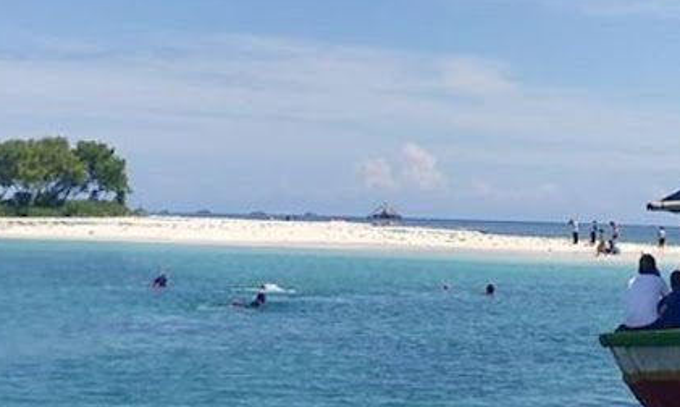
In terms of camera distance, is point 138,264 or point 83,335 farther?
point 138,264

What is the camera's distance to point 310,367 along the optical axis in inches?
1102

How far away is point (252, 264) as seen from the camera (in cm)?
7617

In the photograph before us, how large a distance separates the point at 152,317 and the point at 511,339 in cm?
1112

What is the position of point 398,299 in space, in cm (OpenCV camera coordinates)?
(224, 369, 5056)

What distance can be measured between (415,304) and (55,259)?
101 feet

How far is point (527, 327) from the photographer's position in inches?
1554

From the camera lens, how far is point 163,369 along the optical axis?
1078 inches

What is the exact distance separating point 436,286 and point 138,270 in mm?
15659

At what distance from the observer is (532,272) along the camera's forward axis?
73.0 metres

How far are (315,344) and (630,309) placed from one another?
14106mm

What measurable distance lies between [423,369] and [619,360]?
29.7ft

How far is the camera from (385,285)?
59320mm

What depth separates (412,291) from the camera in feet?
182

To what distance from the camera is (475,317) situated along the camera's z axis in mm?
42781

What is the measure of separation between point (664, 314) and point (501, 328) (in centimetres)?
1948

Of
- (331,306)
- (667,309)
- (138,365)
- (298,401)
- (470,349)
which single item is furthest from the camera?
(331,306)

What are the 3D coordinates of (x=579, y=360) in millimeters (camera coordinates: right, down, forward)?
(5532, 3645, 30369)

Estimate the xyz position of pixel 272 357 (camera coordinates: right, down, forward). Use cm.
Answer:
(-152, 347, 2971)

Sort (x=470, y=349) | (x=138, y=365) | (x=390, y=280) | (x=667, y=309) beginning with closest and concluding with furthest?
(x=667, y=309) → (x=138, y=365) → (x=470, y=349) → (x=390, y=280)

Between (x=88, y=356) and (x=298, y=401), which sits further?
(x=88, y=356)

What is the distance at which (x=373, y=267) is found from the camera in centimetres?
7499
